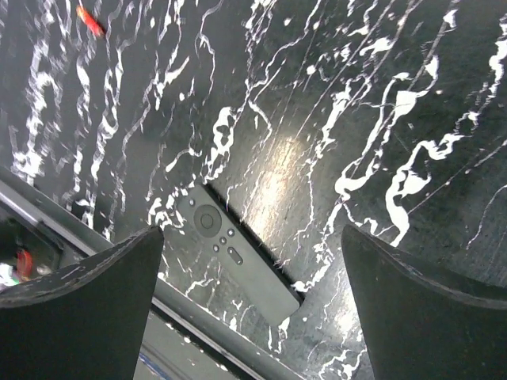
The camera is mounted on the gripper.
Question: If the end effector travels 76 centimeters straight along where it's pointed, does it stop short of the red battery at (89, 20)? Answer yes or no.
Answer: No

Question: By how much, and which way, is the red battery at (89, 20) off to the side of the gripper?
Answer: Left: 19.3 centimeters

